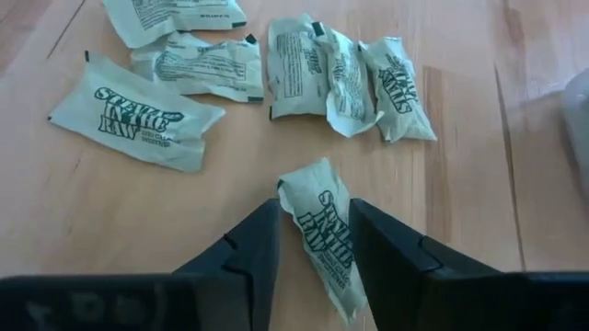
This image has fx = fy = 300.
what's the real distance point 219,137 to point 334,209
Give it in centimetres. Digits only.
5.3

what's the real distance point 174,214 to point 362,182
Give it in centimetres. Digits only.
7.3

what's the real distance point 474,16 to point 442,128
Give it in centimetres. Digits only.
8.8

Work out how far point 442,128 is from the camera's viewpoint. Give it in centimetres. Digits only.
14.2

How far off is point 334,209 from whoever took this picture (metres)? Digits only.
0.111

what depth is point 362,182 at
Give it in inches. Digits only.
4.9

